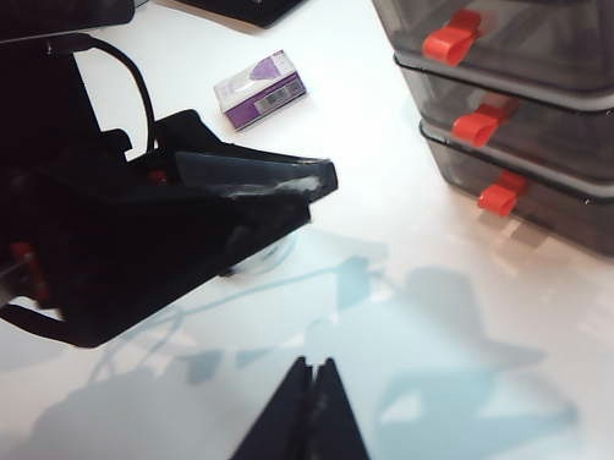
length (the purple-and-white box) = 0.07 metres.
less depth (the purple-and-white box vs the drawer at 586,144) = The drawer.
